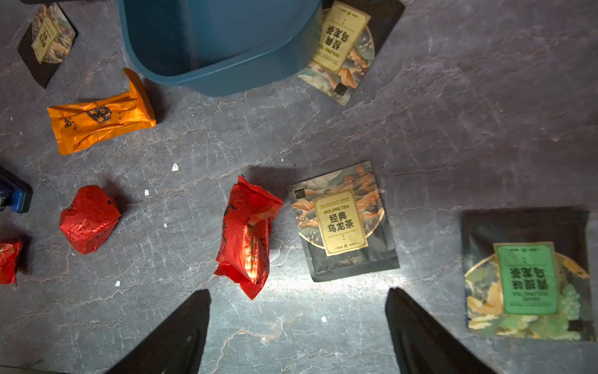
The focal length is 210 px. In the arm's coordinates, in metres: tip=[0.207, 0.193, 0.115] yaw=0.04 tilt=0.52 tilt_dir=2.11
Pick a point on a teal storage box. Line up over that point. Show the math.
Teal storage box: at (219, 47)
Spot straight below the gripper: (325, 240)
Error right in the picture ~ -0.110 m
Error up in the picture ~ 0.180 m
Picture right, in the arm's axes = (cos(yaw), sin(yaw)) = (cos(0.04), sin(0.04)) = (0.999, 0.040)
Picture up, in the arm's axes = (-sin(yaw), cos(yaw)) = (-0.040, 0.999)
Move = error right * picture right + error up * picture up = -0.110 * (0.999, 0.040) + 0.180 * (-0.040, 0.999) = (-0.117, 0.175) m
Goal = tip + move = (0.207, 0.193) + (-0.117, 0.175) = (0.090, 0.368) m
Distance to move = sqrt((-0.117)**2 + 0.175**2) = 0.211 m
Lined up before moving (within 0.02 m)? 0.211 >= 0.02, so no
